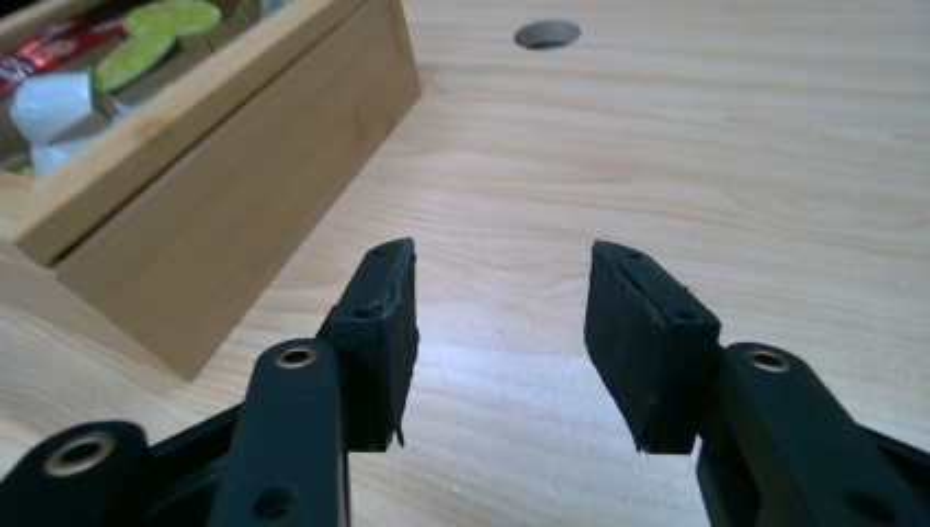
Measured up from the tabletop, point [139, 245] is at 0.06 m.
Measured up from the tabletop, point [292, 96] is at 0.06 m.
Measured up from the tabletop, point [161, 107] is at 0.09 m.
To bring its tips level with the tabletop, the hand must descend 0.08 m.
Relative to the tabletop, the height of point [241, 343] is 0.00 m.
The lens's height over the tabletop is 0.17 m.
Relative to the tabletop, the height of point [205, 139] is 0.07 m.
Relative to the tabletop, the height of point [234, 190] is 0.05 m.
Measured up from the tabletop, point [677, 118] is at 0.00 m.
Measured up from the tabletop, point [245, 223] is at 0.03 m.
